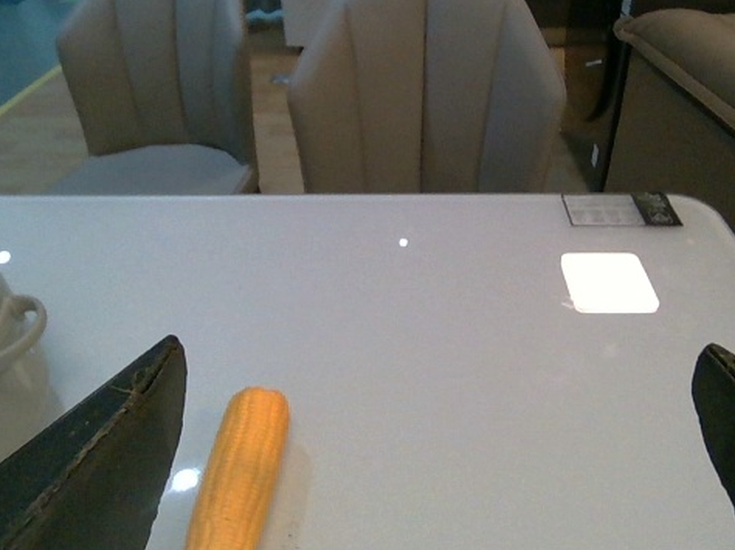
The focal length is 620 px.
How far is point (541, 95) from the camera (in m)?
0.956
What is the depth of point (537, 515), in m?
0.449
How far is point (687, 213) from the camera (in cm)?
79.9
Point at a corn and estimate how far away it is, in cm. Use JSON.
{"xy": [236, 481], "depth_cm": 40.9}
